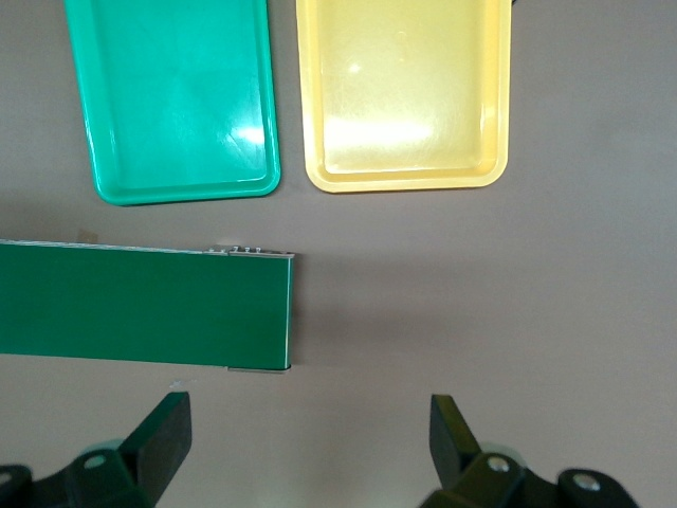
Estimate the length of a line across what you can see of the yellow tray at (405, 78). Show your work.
True span ~ 26.5 cm
Opposite edges: (302, 96), (508, 96)
Span in pixels = 508 - 302 = 206 px
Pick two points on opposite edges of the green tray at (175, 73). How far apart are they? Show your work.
True span ~ 25.0 cm
Opposite edges: (82, 104), (272, 88)
Span in pixels = sqrt((272 - 82)**2 + (104 - 88)**2) = 191 px
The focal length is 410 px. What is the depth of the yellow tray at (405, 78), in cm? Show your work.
Distance from the camera = focal length * true span / span in pixels = 410 * 26.5 / 206 = 52.7 cm
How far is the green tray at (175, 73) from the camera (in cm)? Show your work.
Distance from the camera = focal length * true span / span in pixels = 410 * 25.0 / 191 = 53.7 cm
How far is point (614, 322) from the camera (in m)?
0.592
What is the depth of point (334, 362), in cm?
60.8
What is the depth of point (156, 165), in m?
0.564
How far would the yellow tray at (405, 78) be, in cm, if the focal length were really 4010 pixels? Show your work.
Distance from the camera = focal length * true span / span in pixels = 4010 * 26.5 / 206 = 515.8 cm
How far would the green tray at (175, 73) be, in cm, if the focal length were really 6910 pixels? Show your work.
Distance from the camera = focal length * true span / span in pixels = 6910 * 25.0 / 191 = 904.5 cm
